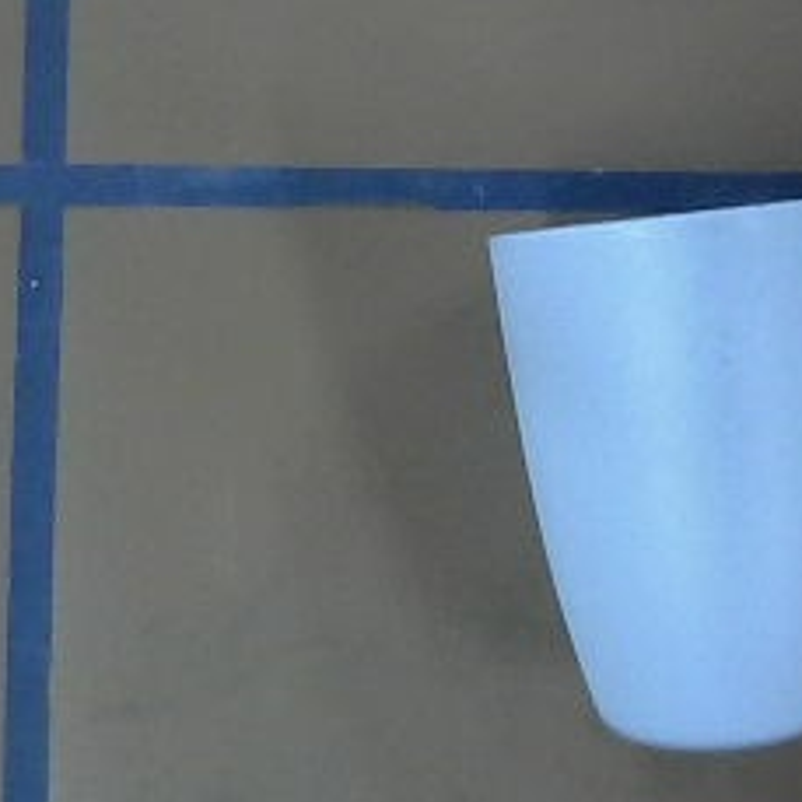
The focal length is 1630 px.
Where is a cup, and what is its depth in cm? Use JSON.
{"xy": [684, 348], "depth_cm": 31.6}
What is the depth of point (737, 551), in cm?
32.1
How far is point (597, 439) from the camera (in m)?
0.324
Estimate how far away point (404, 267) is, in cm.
38.0
